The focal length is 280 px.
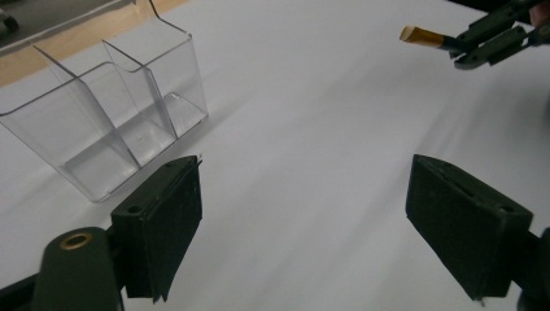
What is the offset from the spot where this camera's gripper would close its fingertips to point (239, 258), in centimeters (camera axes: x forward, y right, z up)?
(8.7, -3.5, -6.6)

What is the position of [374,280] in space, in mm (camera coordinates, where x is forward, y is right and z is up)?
(194, 69, -87)

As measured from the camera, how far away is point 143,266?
0.064 metres

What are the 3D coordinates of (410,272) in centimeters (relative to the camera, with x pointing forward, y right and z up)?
(19.8, 9.6, -8.3)

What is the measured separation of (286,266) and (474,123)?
239 mm

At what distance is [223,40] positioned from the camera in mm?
357

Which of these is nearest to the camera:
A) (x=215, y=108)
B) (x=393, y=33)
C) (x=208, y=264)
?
(x=208, y=264)

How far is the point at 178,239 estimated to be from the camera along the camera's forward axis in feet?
0.259

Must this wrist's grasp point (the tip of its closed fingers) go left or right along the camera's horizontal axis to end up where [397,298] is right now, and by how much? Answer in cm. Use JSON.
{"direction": "right", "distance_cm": 7.3}

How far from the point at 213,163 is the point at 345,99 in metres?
0.156

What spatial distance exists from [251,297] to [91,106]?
0.159 meters

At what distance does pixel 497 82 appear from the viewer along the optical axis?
32.3 cm

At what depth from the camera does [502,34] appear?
18.2cm

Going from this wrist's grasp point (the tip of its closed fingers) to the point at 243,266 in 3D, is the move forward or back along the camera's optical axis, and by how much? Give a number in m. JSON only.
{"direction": "forward", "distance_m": 0.084}

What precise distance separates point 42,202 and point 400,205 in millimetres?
287

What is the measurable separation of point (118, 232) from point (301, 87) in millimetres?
271

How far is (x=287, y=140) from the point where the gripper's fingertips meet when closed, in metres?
0.154

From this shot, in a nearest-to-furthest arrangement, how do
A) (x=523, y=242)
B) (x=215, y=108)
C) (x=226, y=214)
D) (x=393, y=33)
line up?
(x=523, y=242)
(x=226, y=214)
(x=215, y=108)
(x=393, y=33)

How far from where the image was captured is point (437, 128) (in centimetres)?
27.9

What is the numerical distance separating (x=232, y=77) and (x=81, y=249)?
0.920 feet

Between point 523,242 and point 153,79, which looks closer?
point 523,242

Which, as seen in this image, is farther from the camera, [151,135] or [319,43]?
[319,43]

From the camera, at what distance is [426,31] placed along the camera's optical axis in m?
0.141

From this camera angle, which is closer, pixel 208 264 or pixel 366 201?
pixel 208 264

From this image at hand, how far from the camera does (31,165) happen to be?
9.53 inches

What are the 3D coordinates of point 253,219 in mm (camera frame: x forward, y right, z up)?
(219, -17, -50)

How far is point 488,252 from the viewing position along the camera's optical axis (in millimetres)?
63
